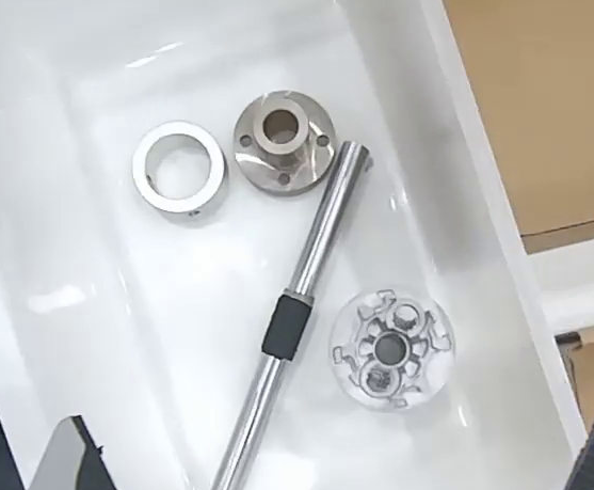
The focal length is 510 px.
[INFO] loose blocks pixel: Not in view
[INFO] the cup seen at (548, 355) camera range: No cup in view
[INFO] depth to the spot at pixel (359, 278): 12 inches
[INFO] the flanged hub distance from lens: 12 inches
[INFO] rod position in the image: (286, 325)
